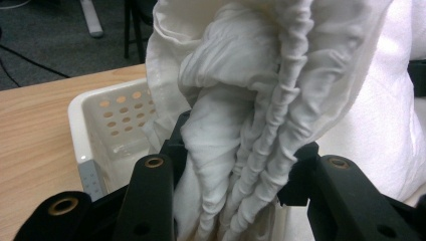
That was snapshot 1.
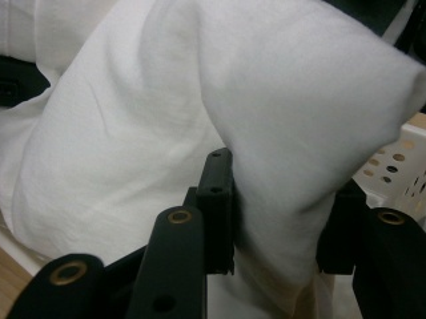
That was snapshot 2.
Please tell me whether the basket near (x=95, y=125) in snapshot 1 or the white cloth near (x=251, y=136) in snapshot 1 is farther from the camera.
The basket, by depth.

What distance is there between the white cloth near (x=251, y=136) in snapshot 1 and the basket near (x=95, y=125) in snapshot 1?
approx 185 mm

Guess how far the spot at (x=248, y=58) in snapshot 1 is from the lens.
That's 69 mm.

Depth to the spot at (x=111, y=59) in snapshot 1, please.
The depth is 1165 mm.

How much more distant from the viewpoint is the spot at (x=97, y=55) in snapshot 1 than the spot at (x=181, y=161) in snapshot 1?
1088 mm, approximately.

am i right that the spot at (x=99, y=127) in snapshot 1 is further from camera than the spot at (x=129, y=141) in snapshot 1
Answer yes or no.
No

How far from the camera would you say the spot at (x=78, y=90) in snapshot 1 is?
That's 286 mm.

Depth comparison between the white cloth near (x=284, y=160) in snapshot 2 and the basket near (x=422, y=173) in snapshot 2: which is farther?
The basket.

